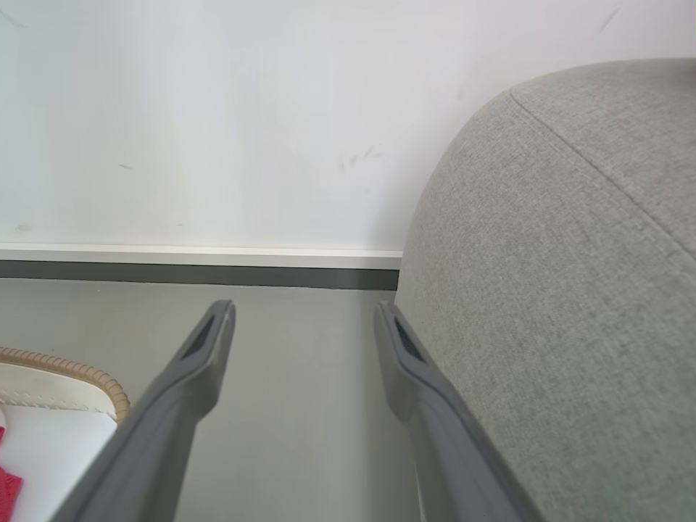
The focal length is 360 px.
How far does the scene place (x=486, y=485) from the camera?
0.06 meters

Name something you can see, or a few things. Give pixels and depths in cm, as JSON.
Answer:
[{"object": "dark baseboard", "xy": [120, 272], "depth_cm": 51.6}, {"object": "grey seat", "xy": [607, 253], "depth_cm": 13.1}]

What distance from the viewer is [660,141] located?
149 mm

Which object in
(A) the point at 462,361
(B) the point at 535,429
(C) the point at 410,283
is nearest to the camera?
(B) the point at 535,429

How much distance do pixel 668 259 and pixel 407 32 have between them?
0.33 meters

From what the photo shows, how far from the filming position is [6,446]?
0.828ft

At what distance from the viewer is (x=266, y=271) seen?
20.87 inches

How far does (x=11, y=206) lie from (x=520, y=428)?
0.65 metres

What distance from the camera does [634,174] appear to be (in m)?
0.14

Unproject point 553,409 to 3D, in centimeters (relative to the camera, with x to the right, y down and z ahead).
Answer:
(6.8, 4.9, 11.9)

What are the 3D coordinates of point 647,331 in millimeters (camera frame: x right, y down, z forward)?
(87, 21, 108)

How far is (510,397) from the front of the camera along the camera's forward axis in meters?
0.14

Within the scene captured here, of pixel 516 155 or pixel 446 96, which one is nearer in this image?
pixel 516 155

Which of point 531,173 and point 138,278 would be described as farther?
point 138,278

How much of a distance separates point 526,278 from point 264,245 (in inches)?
15.98

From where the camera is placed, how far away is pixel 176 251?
1.625ft

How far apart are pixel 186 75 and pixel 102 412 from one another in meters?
0.34

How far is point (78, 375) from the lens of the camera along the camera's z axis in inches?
9.66
